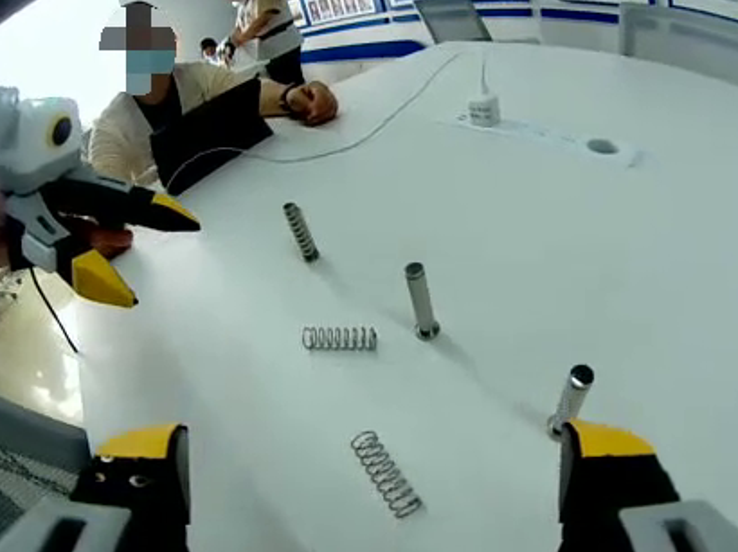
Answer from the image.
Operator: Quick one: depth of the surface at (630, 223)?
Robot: 269 millimeters
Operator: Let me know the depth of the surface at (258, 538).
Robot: 167 millimeters
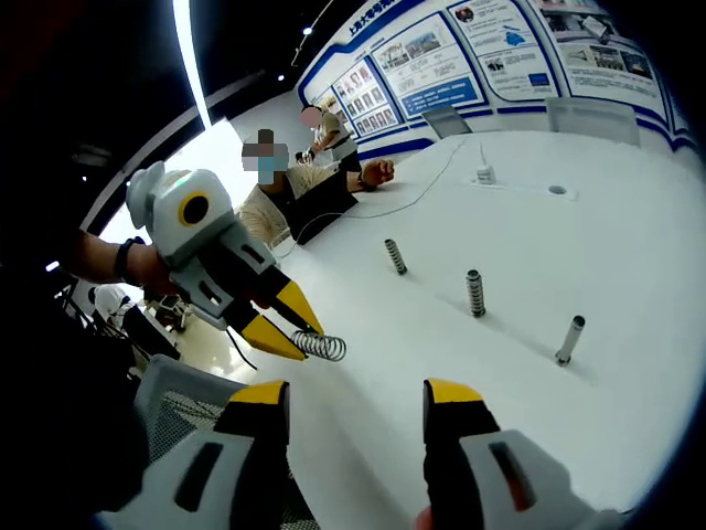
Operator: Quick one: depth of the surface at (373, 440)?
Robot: 173 millimeters
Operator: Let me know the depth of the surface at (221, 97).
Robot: 2355 millimeters
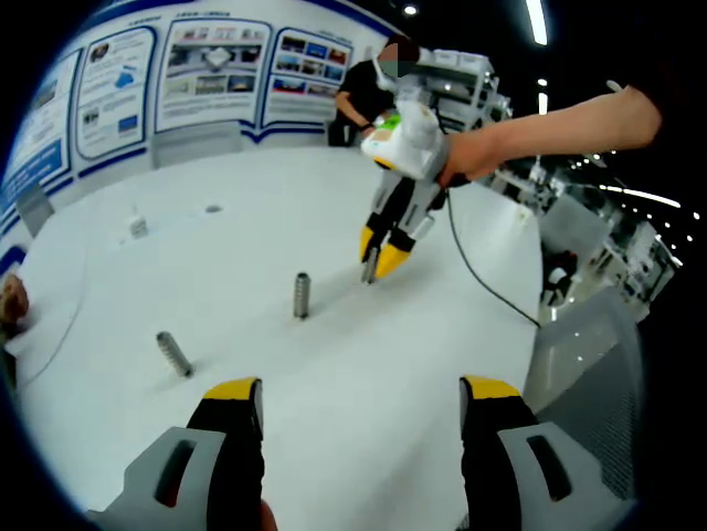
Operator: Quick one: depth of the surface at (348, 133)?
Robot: 1285 millimeters
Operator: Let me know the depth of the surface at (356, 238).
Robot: 412 millimeters
